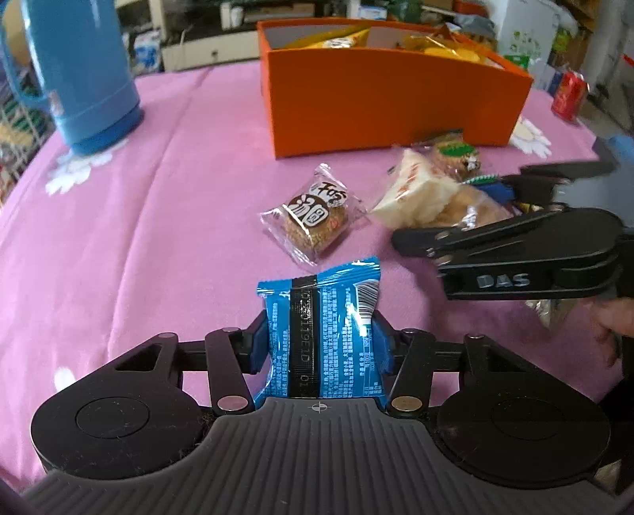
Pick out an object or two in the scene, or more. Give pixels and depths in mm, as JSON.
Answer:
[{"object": "blue snack packet", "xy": [322, 332], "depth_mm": 129}, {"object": "pink tabletop", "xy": [159, 222], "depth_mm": 213}]

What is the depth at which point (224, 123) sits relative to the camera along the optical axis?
30.4cm

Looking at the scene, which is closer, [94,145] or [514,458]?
[514,458]

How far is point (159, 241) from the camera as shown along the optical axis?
202mm

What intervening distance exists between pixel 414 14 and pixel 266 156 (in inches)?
59.46

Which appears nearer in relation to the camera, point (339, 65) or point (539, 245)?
point (539, 245)

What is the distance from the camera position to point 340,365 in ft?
0.398

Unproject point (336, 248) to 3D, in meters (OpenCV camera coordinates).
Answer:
(0.009, -0.001, 0.201)

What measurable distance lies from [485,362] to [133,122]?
42.9 cm

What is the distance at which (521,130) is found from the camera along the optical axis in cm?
34.5

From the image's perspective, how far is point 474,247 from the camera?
11.8cm

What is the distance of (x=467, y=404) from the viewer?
5.7 cm

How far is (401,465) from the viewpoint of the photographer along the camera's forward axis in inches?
1.69

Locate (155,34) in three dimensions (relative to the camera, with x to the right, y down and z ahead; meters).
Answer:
(-0.881, -1.130, 1.051)

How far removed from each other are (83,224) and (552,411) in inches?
13.09

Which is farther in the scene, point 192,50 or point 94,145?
point 192,50

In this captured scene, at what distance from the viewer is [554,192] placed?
0.121m

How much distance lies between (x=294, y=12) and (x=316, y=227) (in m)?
1.555
